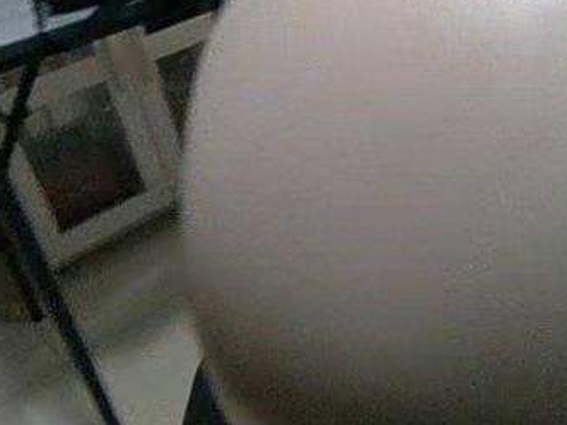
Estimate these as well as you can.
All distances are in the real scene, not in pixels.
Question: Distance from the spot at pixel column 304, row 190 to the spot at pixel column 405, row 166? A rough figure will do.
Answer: 0.01 m

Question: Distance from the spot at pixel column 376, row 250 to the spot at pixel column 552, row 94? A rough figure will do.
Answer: 0.02 m

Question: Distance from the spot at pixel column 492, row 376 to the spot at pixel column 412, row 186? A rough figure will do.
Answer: 0.02 m

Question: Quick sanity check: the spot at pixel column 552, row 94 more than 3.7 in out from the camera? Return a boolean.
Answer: false

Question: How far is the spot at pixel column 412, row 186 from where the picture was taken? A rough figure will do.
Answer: 0.06 m

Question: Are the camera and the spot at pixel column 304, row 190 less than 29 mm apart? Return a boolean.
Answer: false

